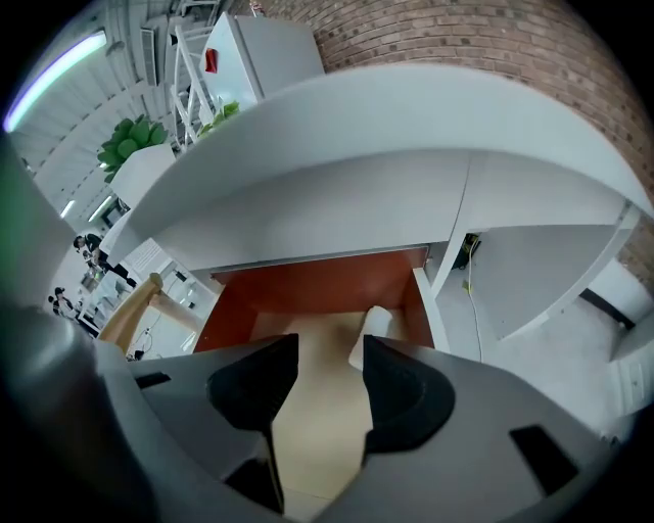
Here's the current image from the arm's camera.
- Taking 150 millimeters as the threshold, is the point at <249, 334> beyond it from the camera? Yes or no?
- yes
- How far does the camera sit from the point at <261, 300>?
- Approximately 24.3 centimeters.
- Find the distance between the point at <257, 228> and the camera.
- 10.9 centimeters, roughly.
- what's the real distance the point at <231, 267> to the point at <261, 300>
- Around 8.0 centimeters, point to point.
